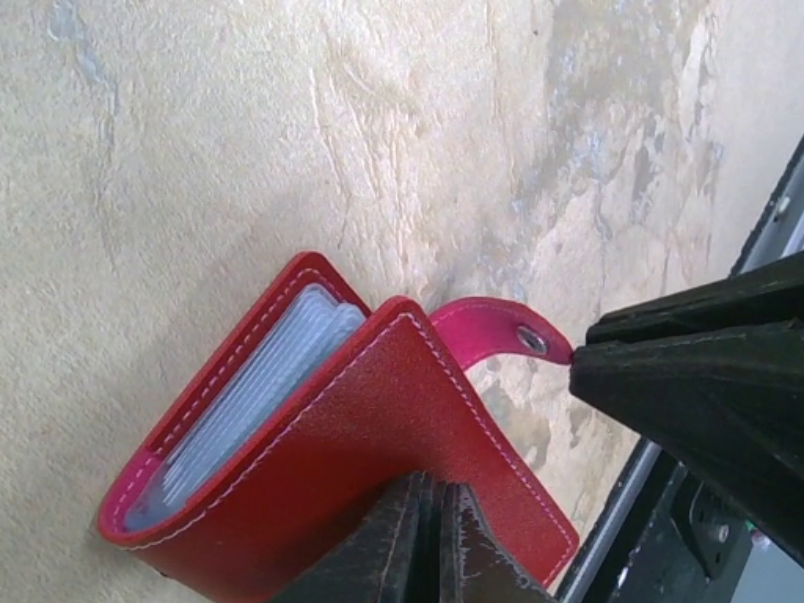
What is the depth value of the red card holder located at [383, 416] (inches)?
5.6
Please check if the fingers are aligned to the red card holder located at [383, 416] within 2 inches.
Yes.
